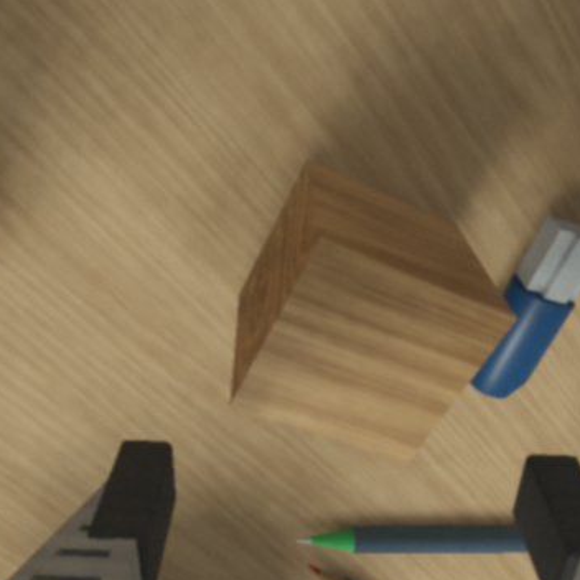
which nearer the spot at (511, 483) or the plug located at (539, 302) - The plug located at (539, 302)
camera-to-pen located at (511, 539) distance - 18 cm
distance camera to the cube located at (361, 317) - 10 cm
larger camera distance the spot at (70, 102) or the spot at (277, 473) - The spot at (277, 473)
